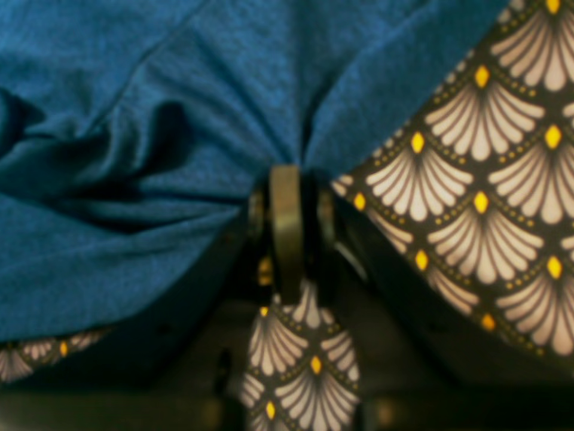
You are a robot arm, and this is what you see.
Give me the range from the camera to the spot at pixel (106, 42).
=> In this image, the depth of the spot at pixel (106, 42) is roughly 13.6 cm.
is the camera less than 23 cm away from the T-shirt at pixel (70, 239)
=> yes
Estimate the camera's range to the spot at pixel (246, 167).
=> The z-distance from the camera to the spot at pixel (246, 167) is 11.5 cm.
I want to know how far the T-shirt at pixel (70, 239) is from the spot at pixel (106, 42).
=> The estimated distance from the spot at pixel (106, 42) to the T-shirt at pixel (70, 239) is 8.2 cm.
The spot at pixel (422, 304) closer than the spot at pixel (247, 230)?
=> yes
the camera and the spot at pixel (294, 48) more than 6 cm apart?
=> yes
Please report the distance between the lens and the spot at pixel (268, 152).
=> Looking through the camera, the spot at pixel (268, 152) is about 11.2 cm away.
